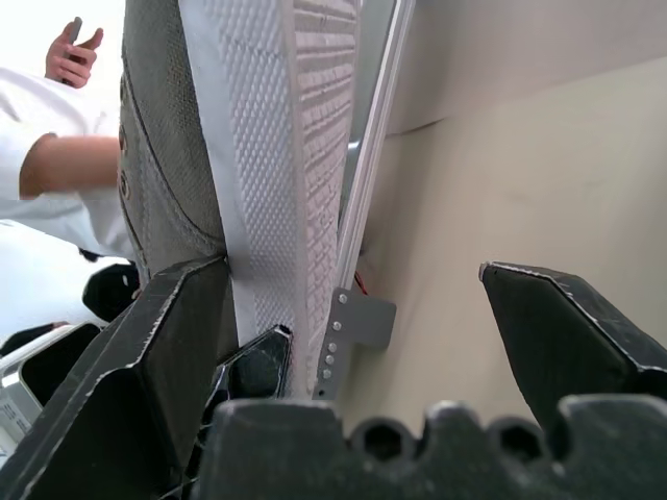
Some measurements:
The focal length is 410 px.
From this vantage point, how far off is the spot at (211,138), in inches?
Maybe 3.3in.
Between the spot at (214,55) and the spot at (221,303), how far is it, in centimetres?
It comes to 5.1cm.
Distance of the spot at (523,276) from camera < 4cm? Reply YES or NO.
NO
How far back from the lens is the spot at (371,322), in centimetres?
Its depth is about 35.3cm.
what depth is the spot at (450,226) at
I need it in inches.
The depth is 13.6in.
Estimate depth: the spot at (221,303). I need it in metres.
Estimated at 0.092m.
